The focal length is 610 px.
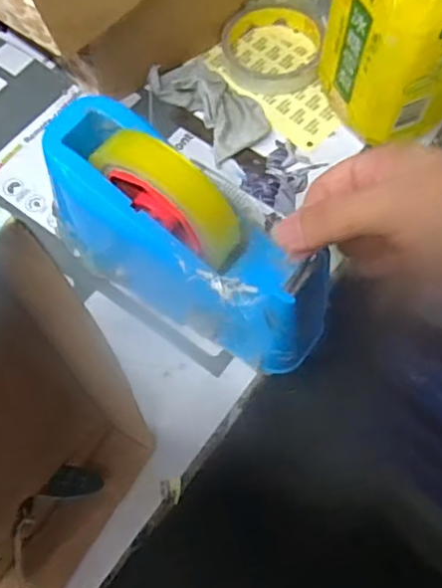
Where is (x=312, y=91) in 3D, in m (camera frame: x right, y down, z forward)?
(0.076, -0.171, 0.513)

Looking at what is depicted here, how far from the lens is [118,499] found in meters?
0.383

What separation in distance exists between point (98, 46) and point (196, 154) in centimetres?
11.1

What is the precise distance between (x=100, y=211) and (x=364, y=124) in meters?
0.221

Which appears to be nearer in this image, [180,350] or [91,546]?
[91,546]

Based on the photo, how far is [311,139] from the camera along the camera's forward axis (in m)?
0.500

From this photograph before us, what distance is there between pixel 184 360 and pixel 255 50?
29.3 centimetres

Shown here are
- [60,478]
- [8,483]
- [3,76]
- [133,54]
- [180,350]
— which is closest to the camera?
[8,483]

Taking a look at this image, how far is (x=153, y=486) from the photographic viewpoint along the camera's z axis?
387mm

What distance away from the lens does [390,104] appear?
0.434 meters

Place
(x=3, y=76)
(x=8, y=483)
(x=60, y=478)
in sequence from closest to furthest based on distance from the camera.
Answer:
(x=8, y=483), (x=60, y=478), (x=3, y=76)

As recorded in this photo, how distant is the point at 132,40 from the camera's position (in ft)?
1.505

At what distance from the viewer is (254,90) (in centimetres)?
51.6

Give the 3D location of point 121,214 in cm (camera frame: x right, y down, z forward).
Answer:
(-6.1, -4.9, 36.9)

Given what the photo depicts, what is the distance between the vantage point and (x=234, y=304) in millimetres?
369

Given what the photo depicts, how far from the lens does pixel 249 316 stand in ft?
1.237

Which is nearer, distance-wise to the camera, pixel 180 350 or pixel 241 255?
pixel 241 255

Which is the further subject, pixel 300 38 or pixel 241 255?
pixel 300 38

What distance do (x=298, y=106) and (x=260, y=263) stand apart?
0.681 ft

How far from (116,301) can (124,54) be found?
0.194m

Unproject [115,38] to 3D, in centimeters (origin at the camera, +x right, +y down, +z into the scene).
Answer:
(-7.8, -18.9, 44.2)

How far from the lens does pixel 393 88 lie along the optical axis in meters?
0.419

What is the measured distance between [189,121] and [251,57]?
90mm
